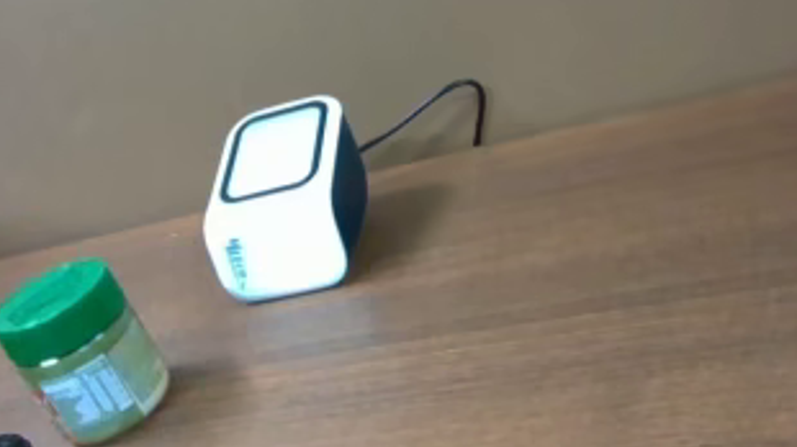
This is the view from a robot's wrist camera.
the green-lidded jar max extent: 9.5 cm
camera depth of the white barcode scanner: 52.3 cm
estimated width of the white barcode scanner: 10.6 cm
